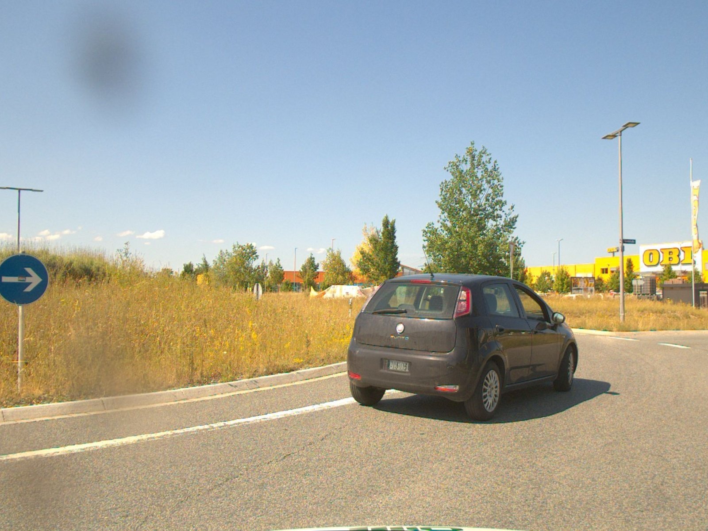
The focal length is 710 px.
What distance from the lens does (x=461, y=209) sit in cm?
5027

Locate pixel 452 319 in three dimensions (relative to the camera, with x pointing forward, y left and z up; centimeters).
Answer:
(716, -99, -52)

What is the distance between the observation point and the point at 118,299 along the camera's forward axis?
1456 centimetres

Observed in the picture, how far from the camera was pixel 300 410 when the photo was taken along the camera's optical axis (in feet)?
25.6

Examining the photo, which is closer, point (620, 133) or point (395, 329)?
point (395, 329)

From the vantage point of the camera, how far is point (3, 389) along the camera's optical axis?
8.14 metres

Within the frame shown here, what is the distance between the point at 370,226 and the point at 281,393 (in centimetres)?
6587

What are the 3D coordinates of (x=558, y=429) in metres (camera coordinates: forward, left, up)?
(7.02, -2.02, -1.54)

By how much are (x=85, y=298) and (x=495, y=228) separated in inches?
1524

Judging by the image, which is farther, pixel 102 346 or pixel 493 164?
pixel 493 164

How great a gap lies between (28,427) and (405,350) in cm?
366

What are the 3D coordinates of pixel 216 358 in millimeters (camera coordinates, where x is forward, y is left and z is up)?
(10425, 1999, -1281)

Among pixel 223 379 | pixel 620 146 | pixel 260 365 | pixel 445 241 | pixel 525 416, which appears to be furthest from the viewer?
pixel 445 241

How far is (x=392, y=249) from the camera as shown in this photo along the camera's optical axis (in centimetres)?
5654

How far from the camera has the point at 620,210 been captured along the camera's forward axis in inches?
1021

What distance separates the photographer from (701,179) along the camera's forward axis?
43954 millimetres

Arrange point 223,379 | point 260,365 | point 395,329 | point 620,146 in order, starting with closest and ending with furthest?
1. point 395,329
2. point 223,379
3. point 260,365
4. point 620,146

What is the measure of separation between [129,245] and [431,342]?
445 inches

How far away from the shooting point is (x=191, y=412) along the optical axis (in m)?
7.75

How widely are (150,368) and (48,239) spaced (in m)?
8.96

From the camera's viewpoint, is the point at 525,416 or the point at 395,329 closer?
the point at 395,329

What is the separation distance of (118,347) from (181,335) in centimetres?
133

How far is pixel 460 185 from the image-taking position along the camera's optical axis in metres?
50.2
